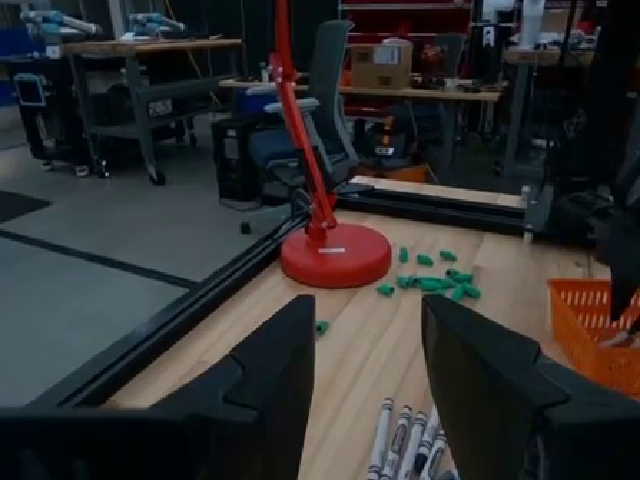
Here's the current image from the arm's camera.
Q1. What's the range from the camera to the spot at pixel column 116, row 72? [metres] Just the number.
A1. 3.67

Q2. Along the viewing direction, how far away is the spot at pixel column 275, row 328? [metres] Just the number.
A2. 0.08

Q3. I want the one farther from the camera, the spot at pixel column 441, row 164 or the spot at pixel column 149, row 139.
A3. spot at pixel column 149, row 139

